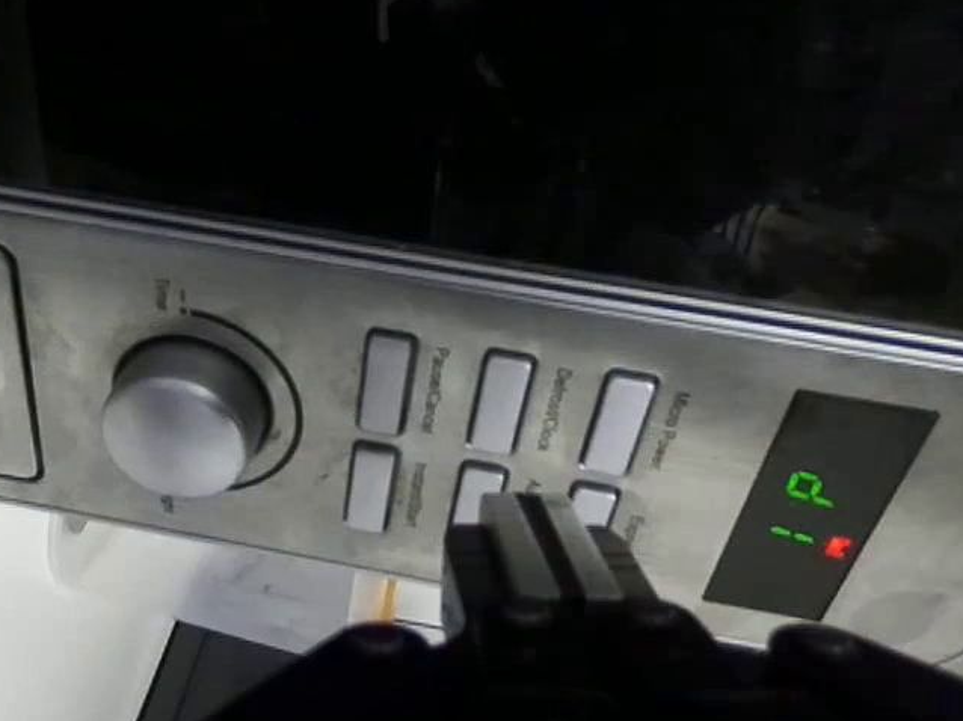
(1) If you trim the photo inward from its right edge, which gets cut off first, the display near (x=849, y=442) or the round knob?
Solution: The display
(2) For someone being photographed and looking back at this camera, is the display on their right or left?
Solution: Left
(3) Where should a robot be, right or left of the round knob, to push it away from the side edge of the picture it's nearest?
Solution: Left
